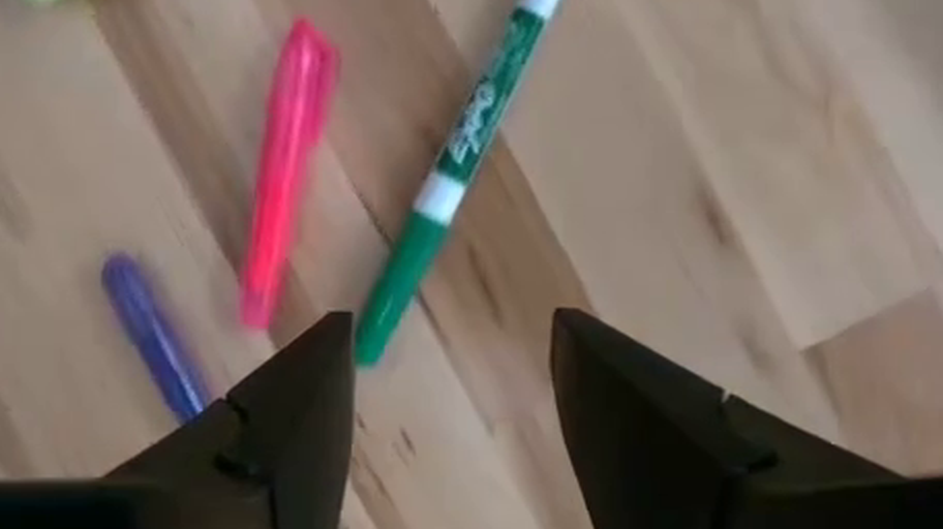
**Must the jaws be moved left so they line up with the purple marker @ (x=180, y=383)?
Options: No | Yes**
Yes

**Must the jaws be moved left so they line up with the green marker @ (x=493, y=96)?
Options: No | Yes**
No

**Must the jaws be moved left so they line up with the pink highlighter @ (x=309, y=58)?
Options: No | Yes**
Yes

**What's the depth to the green marker @ (x=493, y=96)?
Options: 104 mm | 179 mm**
179 mm

